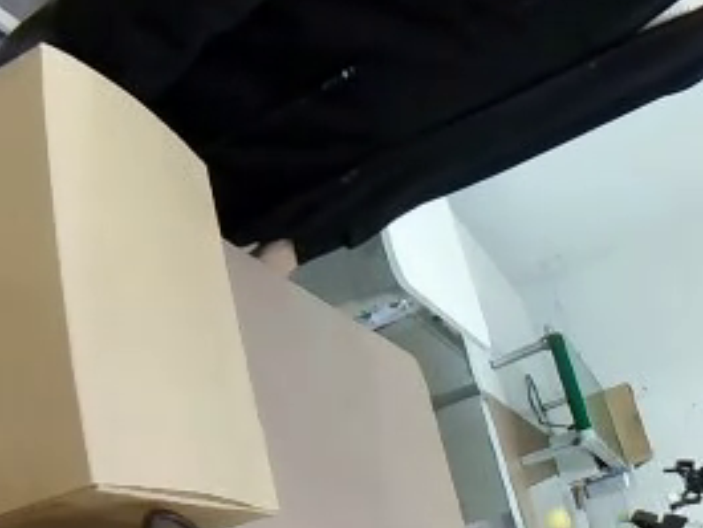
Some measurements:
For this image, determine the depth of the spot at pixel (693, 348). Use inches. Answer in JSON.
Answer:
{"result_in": 142.0}
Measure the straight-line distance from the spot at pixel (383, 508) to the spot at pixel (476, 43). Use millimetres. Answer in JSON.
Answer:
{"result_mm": 489}
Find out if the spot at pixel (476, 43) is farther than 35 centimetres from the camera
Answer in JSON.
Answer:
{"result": true}
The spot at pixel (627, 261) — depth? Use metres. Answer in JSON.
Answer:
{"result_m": 3.861}
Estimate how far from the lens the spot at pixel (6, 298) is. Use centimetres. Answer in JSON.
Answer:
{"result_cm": 44.6}
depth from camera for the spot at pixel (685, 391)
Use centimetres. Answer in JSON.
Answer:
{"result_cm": 355.4}
